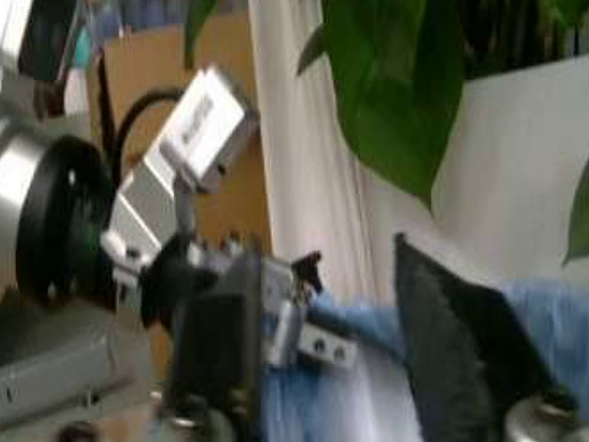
Q1. I want to know how far the spot at column 476, row 238 is from the camera. (in cm) Roughly is fine.
A1. Close to 59 centimeters.

Q2. I want to know how far the spot at column 29, row 398 is from the camera. (in cm) Roughly is fine.
A2. Close to 120 centimeters.

Q3. I want to know how far the spot at column 217, row 43 is from the camera. (in cm) Roughly is fine.
A3. Close to 115 centimeters.

Q4. I want to know how far the spot at column 446, row 118 is from the camera. (in cm) Roughly is fine.
A4. Close to 48 centimeters.

Q5. I want to know how far the spot at column 4, row 135 is from the camera. (in cm) Roughly is fine.
A5. Close to 29 centimeters.

Q6. I want to know how far the spot at column 302, row 4 is from the camera. (in cm) Roughly is fine.
A6. Close to 98 centimeters.

